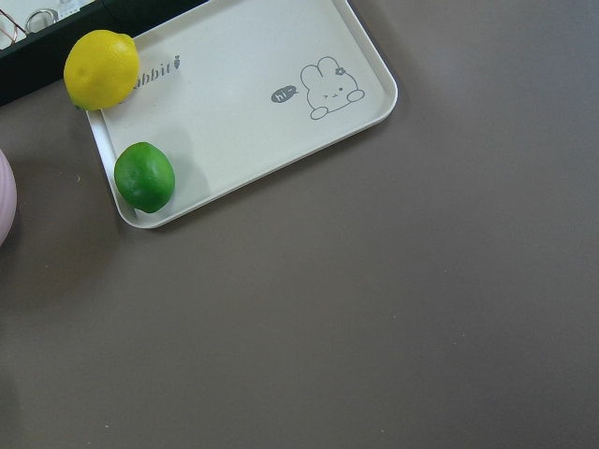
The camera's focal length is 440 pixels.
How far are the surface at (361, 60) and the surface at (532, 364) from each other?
32.8 cm
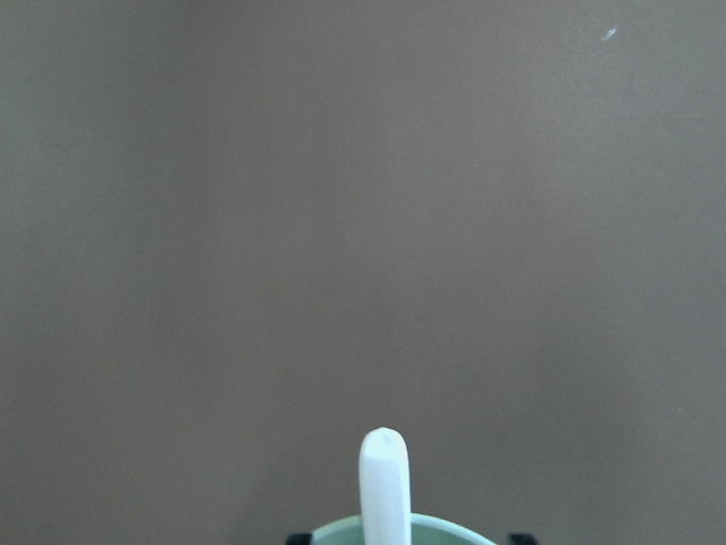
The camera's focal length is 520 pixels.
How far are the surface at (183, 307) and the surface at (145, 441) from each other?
7.1 cm
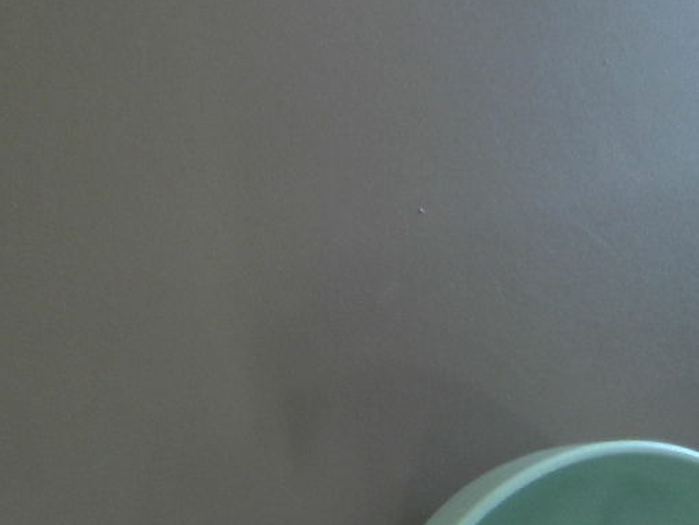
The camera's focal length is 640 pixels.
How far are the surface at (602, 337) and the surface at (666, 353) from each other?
2.6 cm
